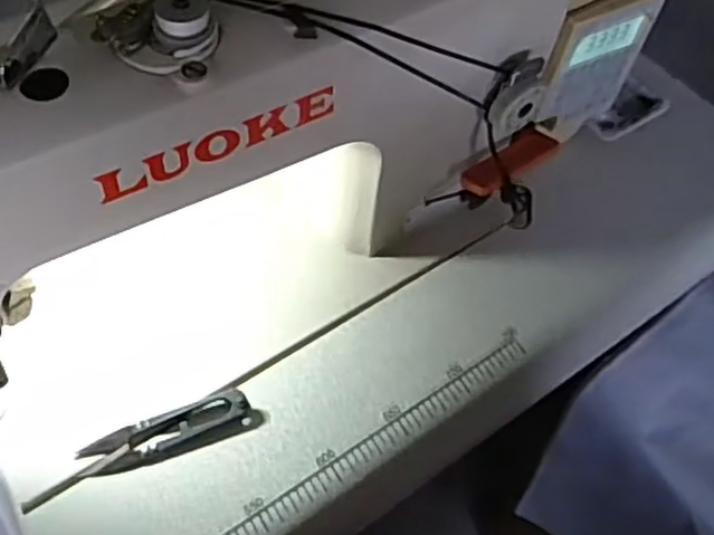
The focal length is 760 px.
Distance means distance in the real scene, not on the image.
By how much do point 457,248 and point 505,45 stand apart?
0.173 metres

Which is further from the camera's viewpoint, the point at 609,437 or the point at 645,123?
the point at 609,437

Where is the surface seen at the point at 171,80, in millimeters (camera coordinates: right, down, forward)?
(-85, -86, 336)

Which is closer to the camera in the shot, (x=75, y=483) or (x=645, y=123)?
(x=75, y=483)

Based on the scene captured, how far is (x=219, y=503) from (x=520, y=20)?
1.093ft

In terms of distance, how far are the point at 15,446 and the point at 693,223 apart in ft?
1.693

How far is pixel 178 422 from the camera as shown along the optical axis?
47.8cm

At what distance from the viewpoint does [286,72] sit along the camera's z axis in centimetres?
36.3

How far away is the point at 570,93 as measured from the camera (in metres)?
0.526

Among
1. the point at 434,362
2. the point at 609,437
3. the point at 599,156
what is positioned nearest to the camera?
the point at 434,362

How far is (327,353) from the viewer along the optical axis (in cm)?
51.9

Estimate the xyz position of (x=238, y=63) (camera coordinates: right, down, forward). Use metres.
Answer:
(-0.056, -0.097, 0.349)

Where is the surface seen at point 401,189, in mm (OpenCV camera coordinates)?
(29, -54, 508)

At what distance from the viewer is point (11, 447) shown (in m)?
0.457

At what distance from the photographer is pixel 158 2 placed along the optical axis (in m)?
0.334

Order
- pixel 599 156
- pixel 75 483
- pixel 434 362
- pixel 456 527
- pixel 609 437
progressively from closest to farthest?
pixel 75 483 → pixel 434 362 → pixel 599 156 → pixel 609 437 → pixel 456 527

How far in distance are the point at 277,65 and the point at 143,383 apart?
0.253 m

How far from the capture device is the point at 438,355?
52.9 centimetres

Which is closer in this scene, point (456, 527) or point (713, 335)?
point (713, 335)

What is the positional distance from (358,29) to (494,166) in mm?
169

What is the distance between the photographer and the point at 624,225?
0.606m

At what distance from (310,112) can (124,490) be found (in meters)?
0.248

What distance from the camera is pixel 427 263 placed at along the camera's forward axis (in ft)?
1.850
